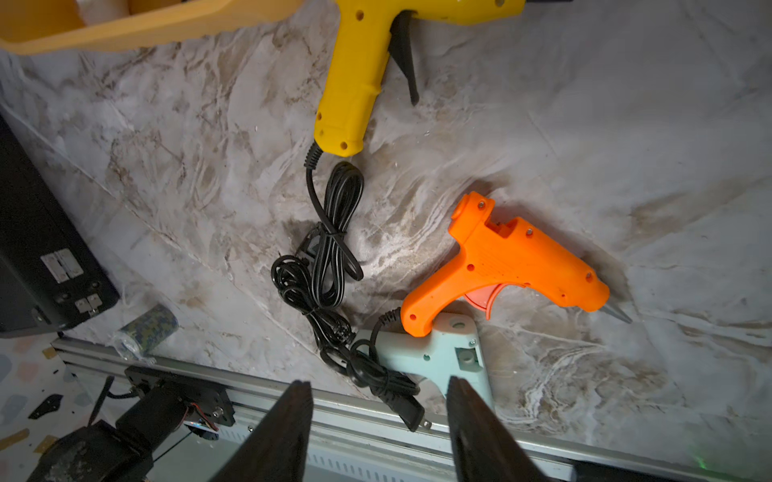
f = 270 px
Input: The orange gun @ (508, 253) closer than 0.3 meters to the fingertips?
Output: yes
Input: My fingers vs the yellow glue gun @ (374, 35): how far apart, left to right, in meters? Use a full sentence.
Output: The lateral offset of the yellow glue gun @ (374, 35) from the gripper fingertips is 0.005 meters to the left.
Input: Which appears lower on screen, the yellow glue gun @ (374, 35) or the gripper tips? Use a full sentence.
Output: In the image, the gripper tips appear lower than the yellow glue gun @ (374, 35).
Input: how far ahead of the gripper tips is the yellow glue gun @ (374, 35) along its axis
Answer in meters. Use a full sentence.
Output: Moving straight along its axis, the tool tip reaches the level of the yellow glue gun @ (374, 35) after 0.113 meters.
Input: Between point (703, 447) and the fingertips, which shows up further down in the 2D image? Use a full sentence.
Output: Point (703, 447) is further down in the 2D image.
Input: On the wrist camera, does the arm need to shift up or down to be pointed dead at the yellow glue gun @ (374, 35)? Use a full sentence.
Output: The gripper, to aim squarely at the yellow glue gun @ (374, 35), must move in the image up.
